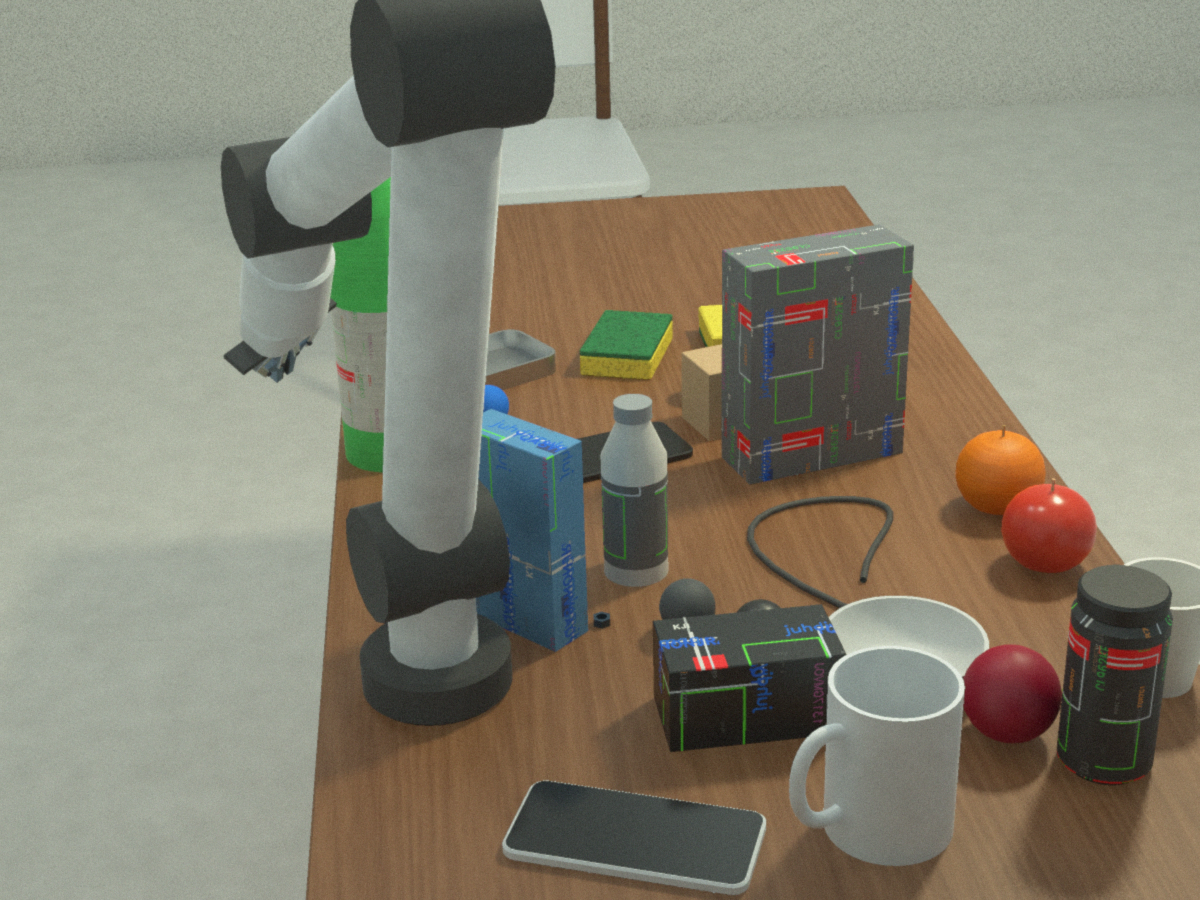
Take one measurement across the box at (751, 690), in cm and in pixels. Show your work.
Physical span ≈ 9.0 cm
Endpoints: (744, 612), (756, 742)
Span in the image = sqrt((756 - 744)^2 + (742 - 612)^2) = 131 px
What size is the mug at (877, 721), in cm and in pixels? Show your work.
Physical span ≈ 13.3 cm
Endpoints: (867, 861), (883, 646)
Span in the image = sqrt((883 - 867)^2 + (861 - 646)^2) = 216 px
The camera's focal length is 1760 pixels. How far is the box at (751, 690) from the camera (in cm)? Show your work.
Distance from the camera = focal length * physical span / span in the image = 1760 * 9.0 / 131 = 120.9 cm
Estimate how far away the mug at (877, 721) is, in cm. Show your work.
Distance from the camera = focal length * physical span / span in the image = 1760 * 13.3 / 216 = 108.4 cm
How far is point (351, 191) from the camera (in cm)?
117.3
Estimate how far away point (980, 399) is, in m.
1.702
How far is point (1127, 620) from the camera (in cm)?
109.9
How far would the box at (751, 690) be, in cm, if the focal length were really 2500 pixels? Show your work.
Distance from the camera = focal length * physical span / span in the image = 2500 * 9.0 / 131 = 171.8 cm
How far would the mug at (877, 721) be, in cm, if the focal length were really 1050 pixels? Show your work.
Distance from the camera = focal length * physical span / span in the image = 1050 * 13.3 / 216 = 64.7 cm
